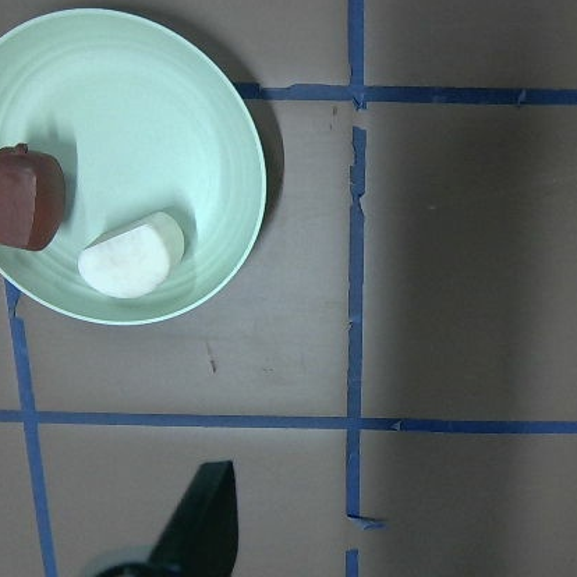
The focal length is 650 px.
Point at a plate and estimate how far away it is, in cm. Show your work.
Pixel: (140, 75)
Edge pixels: (0, 273), (212, 61)
Apparent size = √((212 - 0)² + (273 - 61)²) = 300 px
Real size ≈ 19.7 cm
Depth = focal length · real size / apparent size = 650 · 19.7 / 300 = 42.7 cm
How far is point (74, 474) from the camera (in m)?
0.49
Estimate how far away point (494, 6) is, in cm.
40.2
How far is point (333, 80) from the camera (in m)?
0.41
